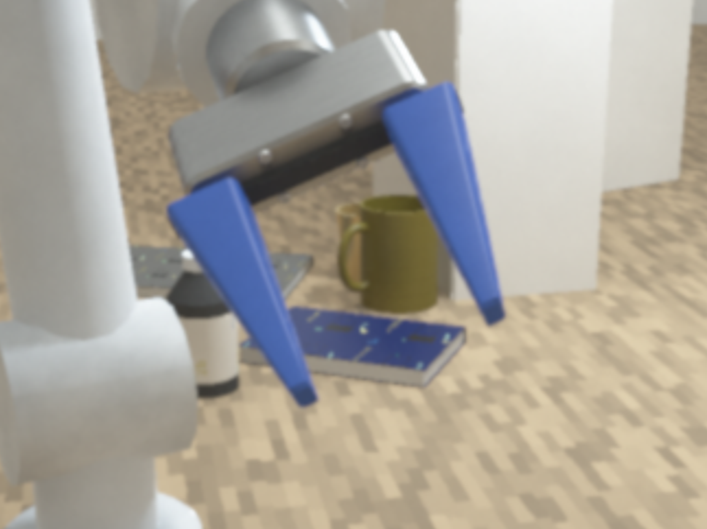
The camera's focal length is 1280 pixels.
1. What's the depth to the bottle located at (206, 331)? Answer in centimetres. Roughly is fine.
115 cm
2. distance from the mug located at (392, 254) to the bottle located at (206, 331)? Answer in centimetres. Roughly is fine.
29 cm
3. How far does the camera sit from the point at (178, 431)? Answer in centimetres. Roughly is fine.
81 cm
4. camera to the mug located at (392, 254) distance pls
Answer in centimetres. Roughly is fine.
137 cm
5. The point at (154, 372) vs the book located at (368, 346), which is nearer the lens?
the point at (154, 372)
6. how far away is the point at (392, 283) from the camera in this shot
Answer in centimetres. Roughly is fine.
138 cm
